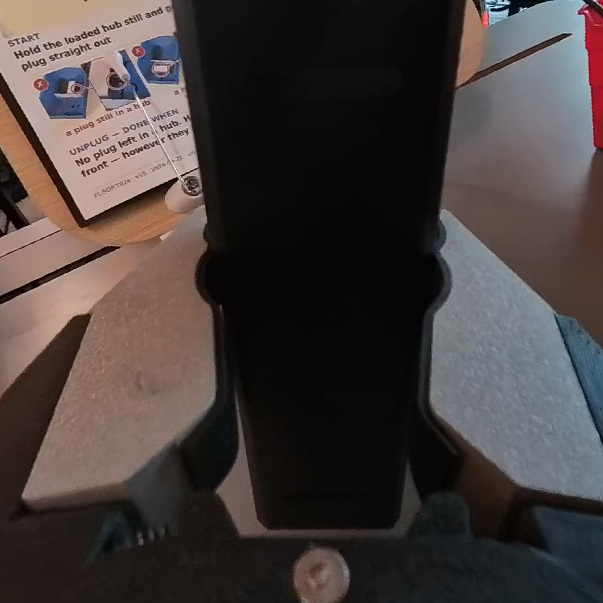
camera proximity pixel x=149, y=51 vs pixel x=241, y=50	pixel x=241, y=50
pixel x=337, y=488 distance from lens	14.0 centimeters
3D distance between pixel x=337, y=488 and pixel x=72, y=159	22.7 centimeters
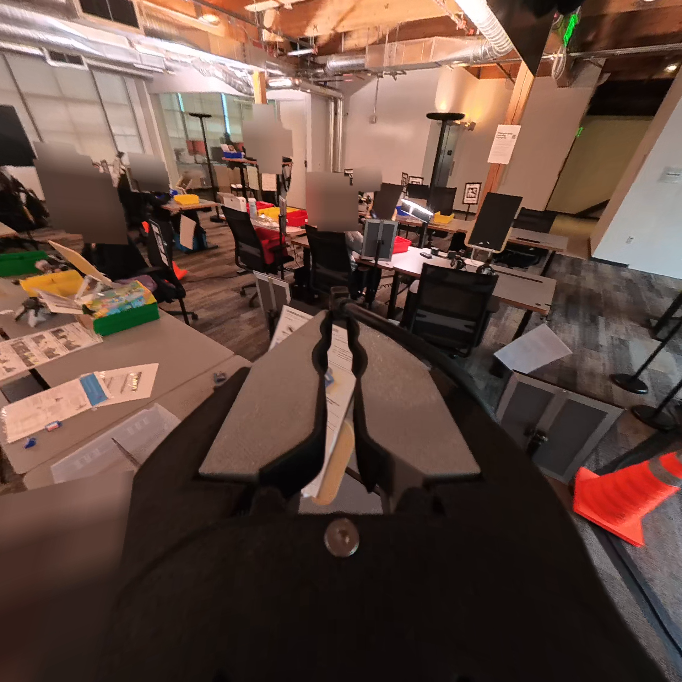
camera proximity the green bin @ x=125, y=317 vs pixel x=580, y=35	the green bin @ x=125, y=317
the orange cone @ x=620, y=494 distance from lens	141.8 centimeters
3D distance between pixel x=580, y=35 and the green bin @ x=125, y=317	750.8 centimeters
